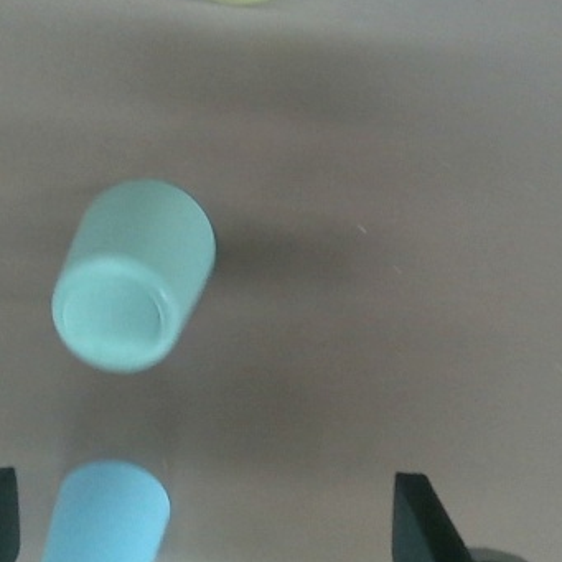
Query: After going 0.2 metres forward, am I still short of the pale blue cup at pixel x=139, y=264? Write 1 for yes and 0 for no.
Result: 0
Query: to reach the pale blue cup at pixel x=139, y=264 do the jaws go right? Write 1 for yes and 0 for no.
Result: 0
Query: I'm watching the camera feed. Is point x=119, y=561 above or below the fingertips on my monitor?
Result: below
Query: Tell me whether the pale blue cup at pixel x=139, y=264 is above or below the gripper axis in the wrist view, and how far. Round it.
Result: up: 0.04 metres
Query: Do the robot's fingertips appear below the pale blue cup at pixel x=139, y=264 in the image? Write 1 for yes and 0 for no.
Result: 1
